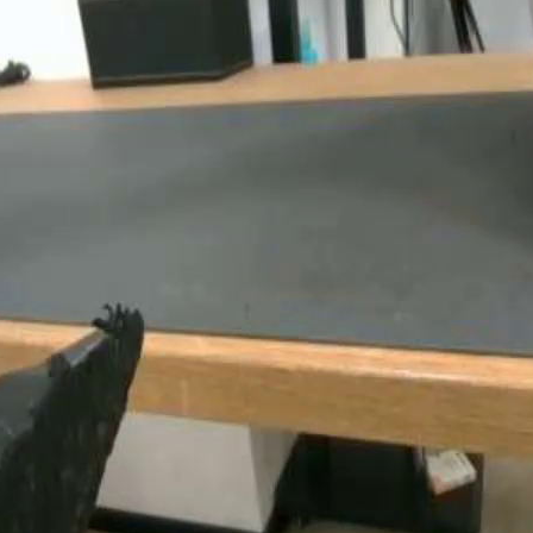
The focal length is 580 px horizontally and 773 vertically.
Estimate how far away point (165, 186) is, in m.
0.424
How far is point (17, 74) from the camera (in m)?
0.963
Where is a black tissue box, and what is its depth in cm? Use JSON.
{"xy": [176, 30], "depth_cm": 77.1}
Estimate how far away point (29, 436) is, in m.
0.086
